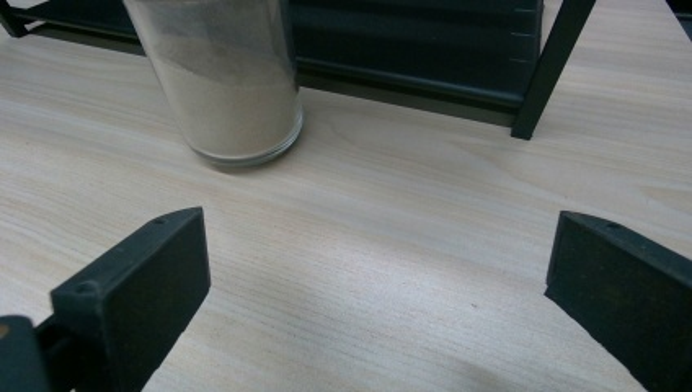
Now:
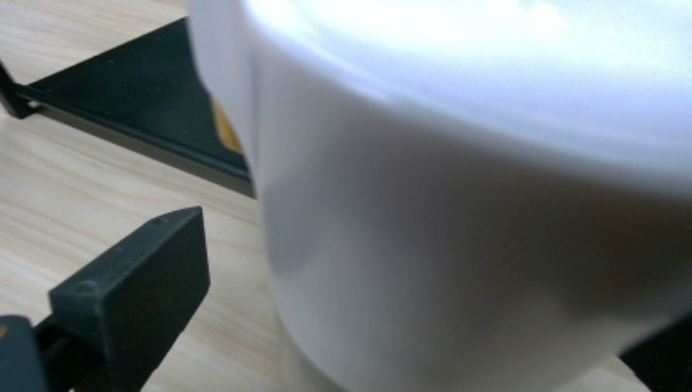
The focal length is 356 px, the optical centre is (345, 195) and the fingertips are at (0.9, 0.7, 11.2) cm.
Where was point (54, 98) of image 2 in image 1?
[53, 14]
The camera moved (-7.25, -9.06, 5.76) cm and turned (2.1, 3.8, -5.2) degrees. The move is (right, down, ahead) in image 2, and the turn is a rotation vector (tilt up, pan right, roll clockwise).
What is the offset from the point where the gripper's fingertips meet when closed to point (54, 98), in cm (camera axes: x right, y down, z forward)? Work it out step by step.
Match in image 1: (53, 14)
Lens distortion: small
Corrected for the turn = (53, 14) rotated by (-2.1, -3.8, 5.2) degrees = (36, -7)
Shift in y = -7 − 98 = -105 px
Pixels from centre = -7 − 195 = -202 px
Depth = (focal length × move down − pixels from centre × move ahead) ÷ shift = (356 × (-9.06) − (-202) × 5.76) ÷ (-105) = (-3225.36 − (-1163.52)) ÷ (-105) = -2061.84 ÷ (-105) = 19.6 cm
Right of the camera ≈ -16.2 cm
Down from the camera ≈ -5.4 cm
From the fingertips = (right, down, depth) − fingertips = (-16.2, -5.4, 19.6) − (0.9, 0.7, 11.2) = (-17.1, -6.1, 8.4) cm
Between the fingers? no
